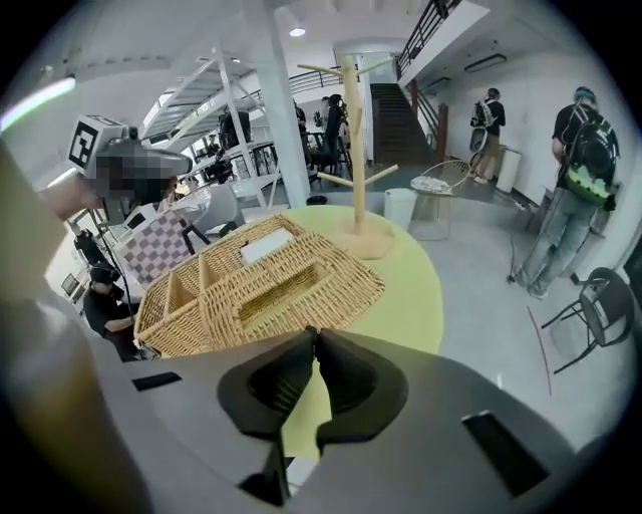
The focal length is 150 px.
distance from camera to the wooden branched stand, in millimeters? Answer "NOT_FOUND" if you can't see it.
Answer:
225
Which object lies further away from the lens, the spot at (207, 216) or the spot at (433, 275)?
Answer:
spot at (207, 216)
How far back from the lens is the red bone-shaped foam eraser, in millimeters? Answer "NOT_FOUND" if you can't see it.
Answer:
NOT_FOUND
